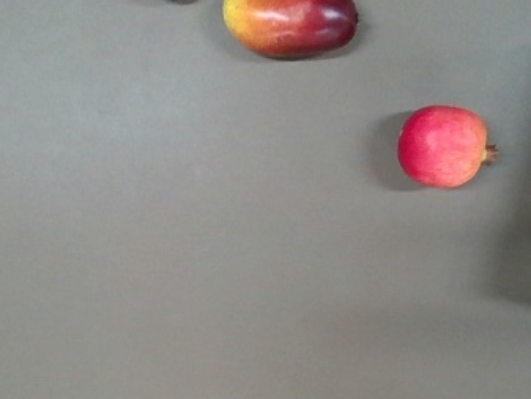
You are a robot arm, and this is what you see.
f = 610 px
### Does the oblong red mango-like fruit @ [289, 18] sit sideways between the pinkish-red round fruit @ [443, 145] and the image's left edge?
yes

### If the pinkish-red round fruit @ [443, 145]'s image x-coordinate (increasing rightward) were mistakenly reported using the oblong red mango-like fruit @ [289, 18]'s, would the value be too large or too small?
too small

